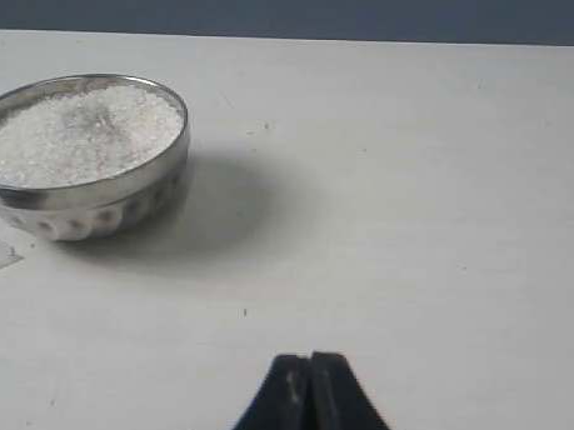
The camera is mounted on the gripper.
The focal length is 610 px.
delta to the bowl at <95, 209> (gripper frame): Left: 121 mm, down: 39 mm, forward: 234 mm.
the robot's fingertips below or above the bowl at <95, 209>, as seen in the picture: Below.
